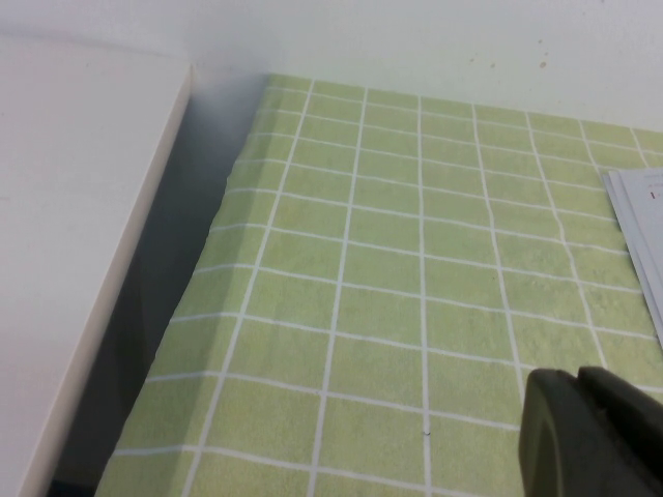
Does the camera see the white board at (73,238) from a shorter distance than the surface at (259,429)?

No.

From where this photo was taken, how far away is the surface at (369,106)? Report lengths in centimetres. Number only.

56.9

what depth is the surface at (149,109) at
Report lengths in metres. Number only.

0.516

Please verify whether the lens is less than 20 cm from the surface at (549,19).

No.

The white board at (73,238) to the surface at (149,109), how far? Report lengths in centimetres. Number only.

17.7

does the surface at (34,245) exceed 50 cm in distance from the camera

No.

